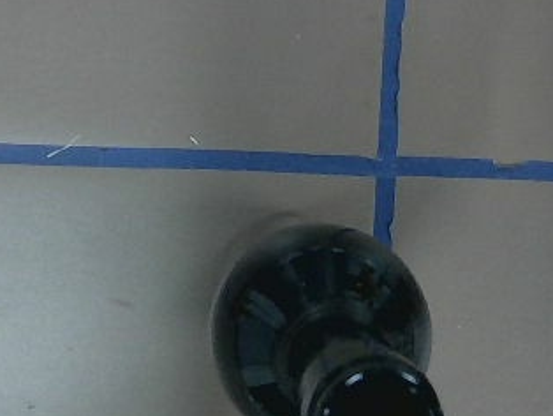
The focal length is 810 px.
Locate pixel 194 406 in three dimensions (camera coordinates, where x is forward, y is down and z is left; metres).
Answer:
(0.410, 0.101, 0.042)

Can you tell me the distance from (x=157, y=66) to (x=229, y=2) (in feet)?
0.154

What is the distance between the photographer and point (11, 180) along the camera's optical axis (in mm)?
401

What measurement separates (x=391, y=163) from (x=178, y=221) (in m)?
0.111

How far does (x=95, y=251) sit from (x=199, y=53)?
110 millimetres

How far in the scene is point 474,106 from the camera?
0.413m

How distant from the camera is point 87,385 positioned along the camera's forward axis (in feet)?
1.335

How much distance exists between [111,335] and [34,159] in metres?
0.095

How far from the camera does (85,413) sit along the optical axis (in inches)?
16.04

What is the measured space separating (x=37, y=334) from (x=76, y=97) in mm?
119

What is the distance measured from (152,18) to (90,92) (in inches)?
1.85

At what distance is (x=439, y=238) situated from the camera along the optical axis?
1.359 feet

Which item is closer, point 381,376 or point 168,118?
point 381,376

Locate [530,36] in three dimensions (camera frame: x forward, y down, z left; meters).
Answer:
(0.413, -0.086, -0.127)

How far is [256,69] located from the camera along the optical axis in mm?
405

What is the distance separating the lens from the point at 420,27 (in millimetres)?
409

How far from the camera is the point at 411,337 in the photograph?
0.826ft

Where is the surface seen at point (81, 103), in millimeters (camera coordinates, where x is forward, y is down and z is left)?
(401, -51, 96)

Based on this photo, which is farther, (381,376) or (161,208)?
(161,208)

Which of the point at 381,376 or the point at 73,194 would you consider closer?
the point at 381,376

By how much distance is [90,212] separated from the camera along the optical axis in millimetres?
404
